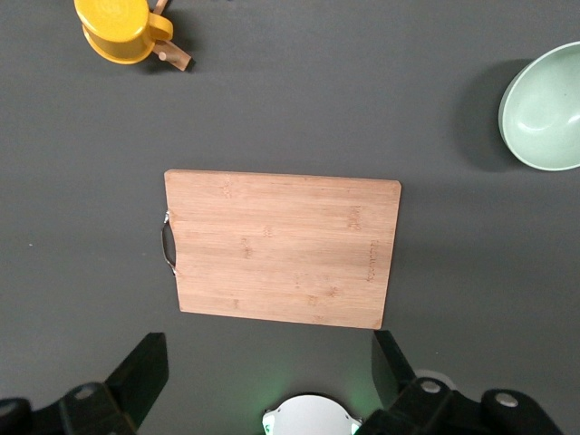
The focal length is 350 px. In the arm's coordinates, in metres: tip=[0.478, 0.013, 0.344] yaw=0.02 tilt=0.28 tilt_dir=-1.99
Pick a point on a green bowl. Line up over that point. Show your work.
Green bowl: pixel (540, 101)
Spot straight below the gripper: (314, 184)
Offset right in the picture: about 0.268 m
Offset up in the picture: about 0.106 m
Picture right, in the arm's axes = (cos(yaw), sin(yaw)) = (cos(0.02), sin(0.02)) = (1.000, 0.020)
Picture up, in the arm's axes = (-sin(yaw), cos(yaw)) = (-0.020, 1.000)
Move = offset right * picture right + offset up * picture up = 0.268 * (1.000, 0.020) + 0.106 * (-0.020, 1.000) = (0.266, 0.111) m
New position = tip + move = (0.478, 0.013) + (0.266, 0.111) = (0.744, 0.124) m
Distance to move = sqrt(0.266^2 + 0.111^2) = 0.288 m
Already lined up (within 0.02 m)? 0.288 >= 0.02, so no
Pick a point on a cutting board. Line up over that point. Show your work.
Cutting board: pixel (285, 248)
Spot straight below the gripper: (314, 184)
Offset right in the picture: about -0.044 m
Offset up in the picture: about -0.097 m
Picture right, in the arm's axes = (cos(yaw), sin(yaw)) = (cos(0.02), sin(0.02)) = (1.000, 0.020)
Picture up, in the arm's axes = (-sin(yaw), cos(yaw)) = (-0.020, 1.000)
Move = offset right * picture right + offset up * picture up = -0.044 * (1.000, 0.020) + (-0.097) * (-0.020, 1.000) = (-0.042, -0.098) m
New position = tip + move = (0.478, 0.013) + (-0.042, -0.098) = (0.436, -0.085) m
Distance to move = sqrt((-0.042)^2 + (-0.098)^2) = 0.107 m
Already lined up (within 0.02 m)? 0.107 >= 0.02, so no
